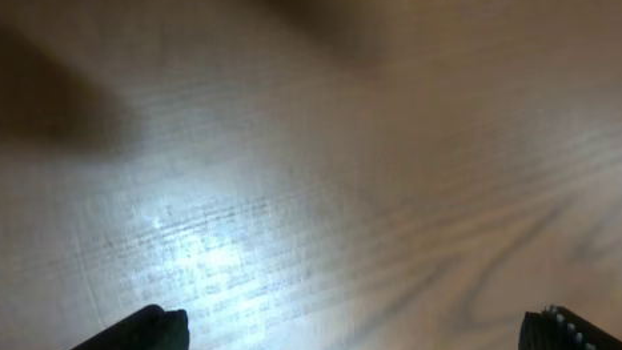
1. Tell me the distance between the camera and the surface at [393, 7].
1. 24.8in
2. 5.8in
3. 12.0in
4. 2.8in
2
2. Need depth of the surface at [40, 3] from the camera.
1. 19.5in
2. 4.4in
3. 40.9in
4. 9.3in
2
3. Find the depth of the surface at [279, 132].
1. 5.8in
2. 3.9in
3. 8.8in
4. 13.3in
1
4. which is nearer, the surface at [502, 308] or the surface at [221, 330]
1. the surface at [221, 330]
2. the surface at [502, 308]
1
